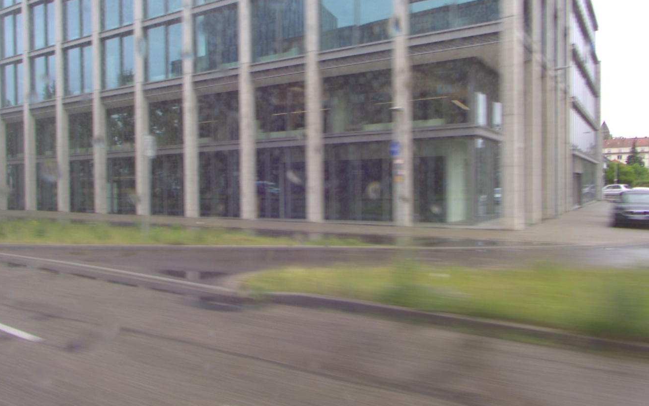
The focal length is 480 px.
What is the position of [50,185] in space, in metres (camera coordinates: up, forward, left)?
(1.33, 37.08, 22.10)

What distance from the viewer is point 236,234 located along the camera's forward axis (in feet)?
51.0

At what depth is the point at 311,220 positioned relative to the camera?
2212 cm

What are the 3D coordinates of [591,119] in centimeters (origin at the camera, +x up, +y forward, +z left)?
(730, 4625, -2395)

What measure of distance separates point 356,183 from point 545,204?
378 inches

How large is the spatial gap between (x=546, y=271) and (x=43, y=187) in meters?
39.1

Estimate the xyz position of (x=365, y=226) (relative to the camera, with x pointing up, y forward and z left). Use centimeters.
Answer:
(-94, 2035, -166)

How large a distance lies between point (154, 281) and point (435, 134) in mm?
15707

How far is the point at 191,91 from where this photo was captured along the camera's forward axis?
25.1m

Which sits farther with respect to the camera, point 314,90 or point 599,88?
point 599,88

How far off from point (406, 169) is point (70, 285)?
48.3 ft

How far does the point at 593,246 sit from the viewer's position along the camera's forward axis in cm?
1467

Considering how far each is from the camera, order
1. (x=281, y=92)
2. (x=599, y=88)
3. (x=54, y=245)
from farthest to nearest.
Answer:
(x=599, y=88)
(x=281, y=92)
(x=54, y=245)

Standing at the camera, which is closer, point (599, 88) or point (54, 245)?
point (54, 245)

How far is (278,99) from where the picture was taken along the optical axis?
26808 mm

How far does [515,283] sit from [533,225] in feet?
51.9

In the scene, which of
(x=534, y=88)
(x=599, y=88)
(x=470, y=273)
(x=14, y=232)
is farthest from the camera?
(x=599, y=88)

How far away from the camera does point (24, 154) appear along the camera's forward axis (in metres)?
38.7

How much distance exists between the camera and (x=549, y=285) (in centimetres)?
686

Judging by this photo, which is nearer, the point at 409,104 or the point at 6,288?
the point at 6,288

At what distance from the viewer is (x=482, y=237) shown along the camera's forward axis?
55.2 ft

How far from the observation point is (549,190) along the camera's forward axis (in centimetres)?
2496

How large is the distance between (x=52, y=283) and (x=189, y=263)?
295cm
